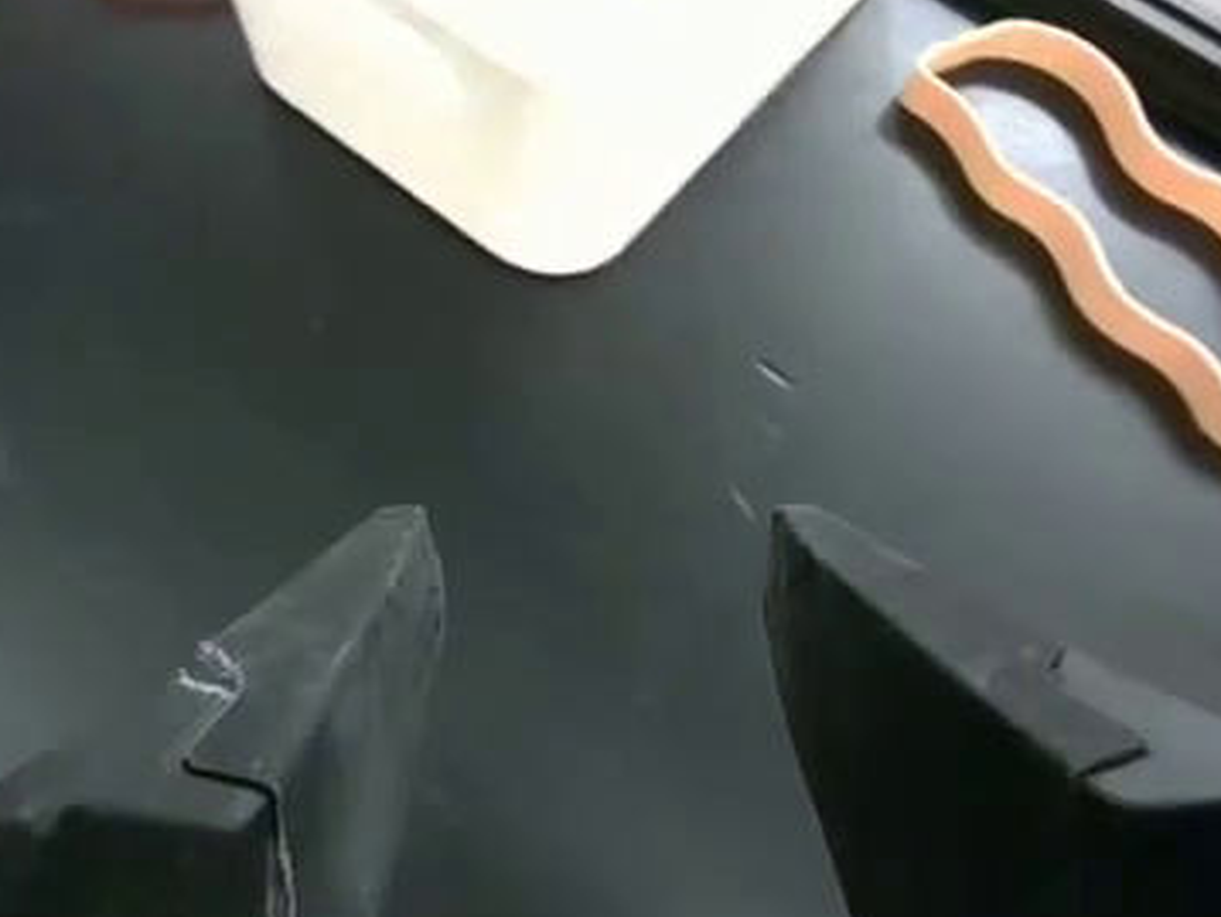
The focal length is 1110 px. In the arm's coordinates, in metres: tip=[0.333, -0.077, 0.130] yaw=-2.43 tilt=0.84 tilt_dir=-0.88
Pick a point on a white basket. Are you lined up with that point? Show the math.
White basket: at (533, 93)
Going straight down, the gripper lands at: (546, 764)
Error right in the image ~ -0.005 m
Error up in the image ~ 0.115 m
Image right, in the arm's axes = (cos(yaw), sin(yaw)) = (cos(-2.43), sin(-2.43)) = (-0.757, -0.653)
Image up, in the arm's axes = (-sin(yaw), cos(yaw)) = (0.653, -0.757)
Move = error right * image right + error up * image up = -0.005 * (-0.757, -0.653) + 0.115 * (0.653, -0.757) = (0.079, -0.084) m
Target = tip + move = (0.333, -0.077) + (0.079, -0.084) = (0.412, -0.161) m
Length of the move = sqrt(0.079**2 + (-0.084)**2) = 0.115 m
Lined up (within 0.02 m)? 0.115 >= 0.02, so no
